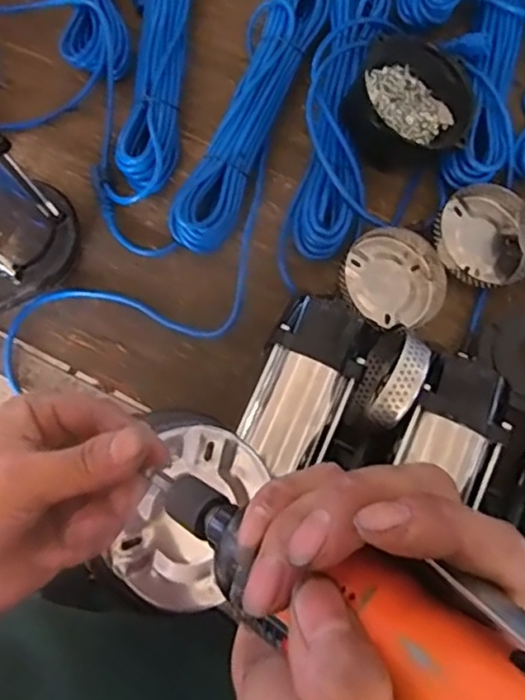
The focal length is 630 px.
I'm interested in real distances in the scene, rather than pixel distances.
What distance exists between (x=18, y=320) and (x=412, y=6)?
22.40 inches

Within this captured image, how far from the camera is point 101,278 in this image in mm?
687

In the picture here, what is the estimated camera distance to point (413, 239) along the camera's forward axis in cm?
67.1

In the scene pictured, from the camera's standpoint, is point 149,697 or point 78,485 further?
point 149,697

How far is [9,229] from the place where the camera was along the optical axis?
0.551 m

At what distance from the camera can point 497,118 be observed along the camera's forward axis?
0.671 meters

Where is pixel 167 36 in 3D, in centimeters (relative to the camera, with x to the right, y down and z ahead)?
(-11.1, -36.6, 70.0)

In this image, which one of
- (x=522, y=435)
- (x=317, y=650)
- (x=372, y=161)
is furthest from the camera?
(x=372, y=161)

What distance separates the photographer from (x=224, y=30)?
0.782 m

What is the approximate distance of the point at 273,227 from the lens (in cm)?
68.3

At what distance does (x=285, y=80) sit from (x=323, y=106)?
0.208ft

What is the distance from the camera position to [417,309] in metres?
0.670

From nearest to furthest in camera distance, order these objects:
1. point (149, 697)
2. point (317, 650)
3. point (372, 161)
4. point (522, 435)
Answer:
1. point (317, 650)
2. point (149, 697)
3. point (522, 435)
4. point (372, 161)

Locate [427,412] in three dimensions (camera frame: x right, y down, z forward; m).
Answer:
(0.148, 0.054, 0.582)

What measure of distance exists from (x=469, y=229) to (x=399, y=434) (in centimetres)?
24.9

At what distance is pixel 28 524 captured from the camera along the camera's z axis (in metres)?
0.288

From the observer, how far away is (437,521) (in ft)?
0.567

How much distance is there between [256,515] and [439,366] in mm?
399

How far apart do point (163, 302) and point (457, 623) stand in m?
0.542

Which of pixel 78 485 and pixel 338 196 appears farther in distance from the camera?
pixel 338 196

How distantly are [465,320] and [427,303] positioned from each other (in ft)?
0.140

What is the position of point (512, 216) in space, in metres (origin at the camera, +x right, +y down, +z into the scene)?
(0.260, -0.140, 0.653)
